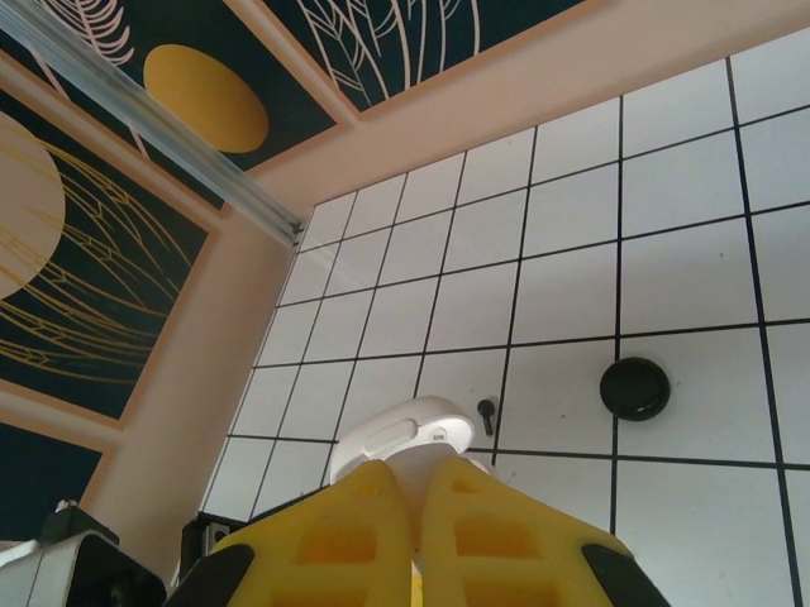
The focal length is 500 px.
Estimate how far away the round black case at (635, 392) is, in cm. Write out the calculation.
Physical size ≈ 4.8 cm
Opposite edges: (635, 357), (635, 421)
Size in the image = 421 − 357 = 64 px
Depth = focal length × physical size ÷ size in the image = 500 × 4.8 ÷ 64 = 37.5 cm
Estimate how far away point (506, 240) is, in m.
0.545
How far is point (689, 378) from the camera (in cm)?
36.5
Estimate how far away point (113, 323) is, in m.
0.660
